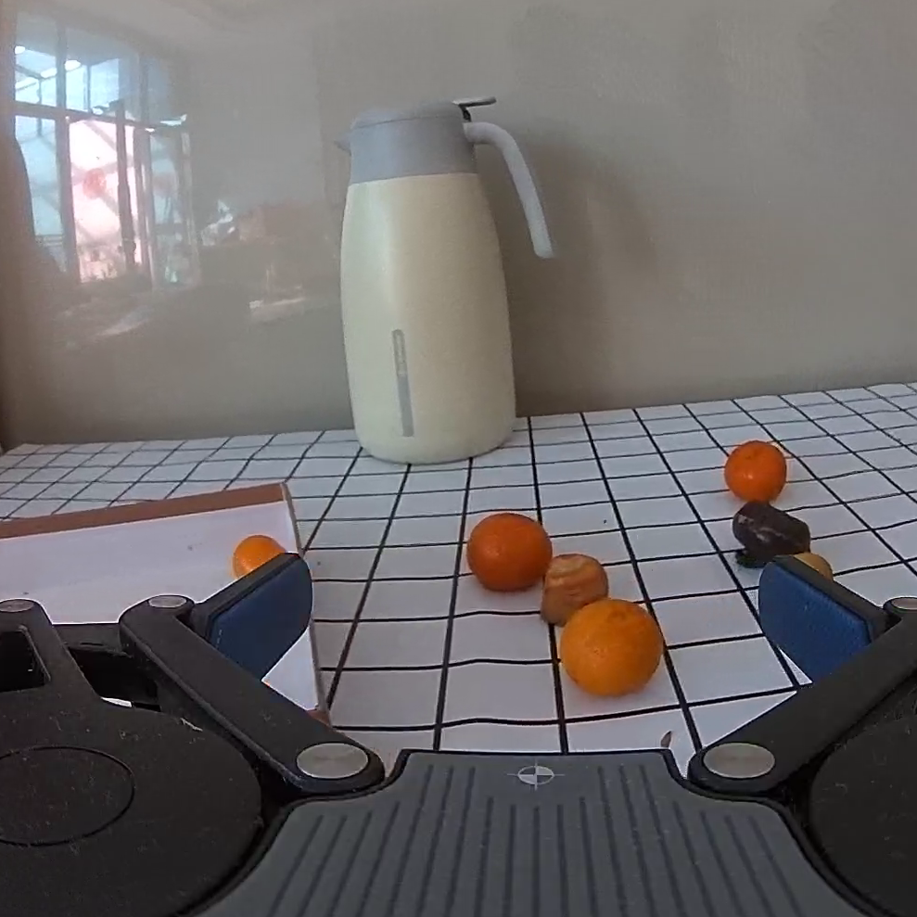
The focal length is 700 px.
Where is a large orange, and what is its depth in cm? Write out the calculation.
Pixel: (611, 646)
Edges: (575, 683), (647, 611)
Apparent size = sqrt((647 - 575)^2 + (683 - 611)^2) = 102 px
True size ≈ 3.9 cm
Distance from the camera = focal length * true size / apparent size = 700 * 3.9 / 102 = 26.8 cm
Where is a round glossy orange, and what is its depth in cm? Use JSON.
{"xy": [756, 471], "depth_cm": 40.5}
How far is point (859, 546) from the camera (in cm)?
34.8
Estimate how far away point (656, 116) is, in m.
0.602
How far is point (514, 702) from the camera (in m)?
0.256
